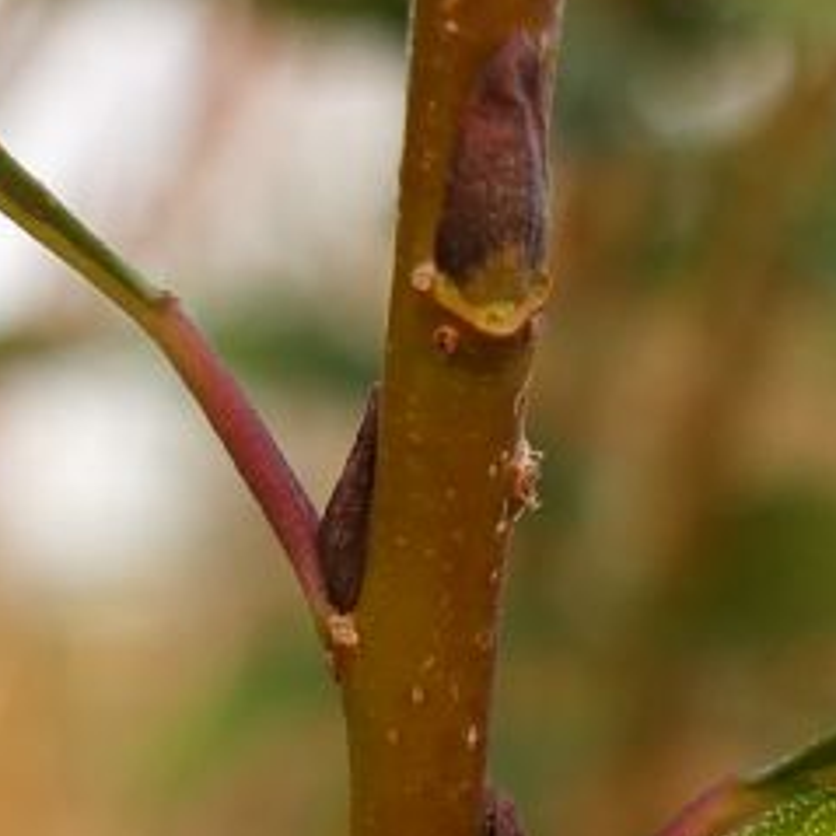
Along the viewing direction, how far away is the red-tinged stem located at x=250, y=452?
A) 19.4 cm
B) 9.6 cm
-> A
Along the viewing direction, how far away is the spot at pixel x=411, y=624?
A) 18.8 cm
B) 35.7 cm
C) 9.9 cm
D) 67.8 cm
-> A
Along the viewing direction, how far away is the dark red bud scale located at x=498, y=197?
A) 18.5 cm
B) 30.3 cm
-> A
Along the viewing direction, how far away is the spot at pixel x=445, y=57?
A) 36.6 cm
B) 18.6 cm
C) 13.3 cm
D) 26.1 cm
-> B
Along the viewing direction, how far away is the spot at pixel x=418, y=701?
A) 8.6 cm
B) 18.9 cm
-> B
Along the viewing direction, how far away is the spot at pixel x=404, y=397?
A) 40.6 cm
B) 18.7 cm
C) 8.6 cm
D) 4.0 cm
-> B
